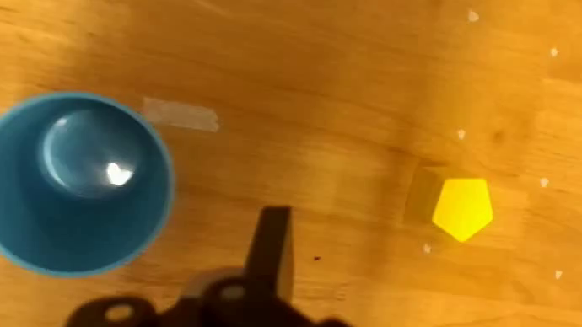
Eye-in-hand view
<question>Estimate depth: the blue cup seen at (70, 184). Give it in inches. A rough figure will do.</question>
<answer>14 inches</answer>
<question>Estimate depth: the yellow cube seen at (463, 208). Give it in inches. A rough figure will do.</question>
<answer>15 inches</answer>
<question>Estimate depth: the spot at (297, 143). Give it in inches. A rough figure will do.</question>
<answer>15 inches</answer>
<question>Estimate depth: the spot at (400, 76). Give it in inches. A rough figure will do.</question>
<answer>16 inches</answer>
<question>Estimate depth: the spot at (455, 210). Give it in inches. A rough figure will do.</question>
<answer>15 inches</answer>
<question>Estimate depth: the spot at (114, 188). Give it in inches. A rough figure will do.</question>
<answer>15 inches</answer>
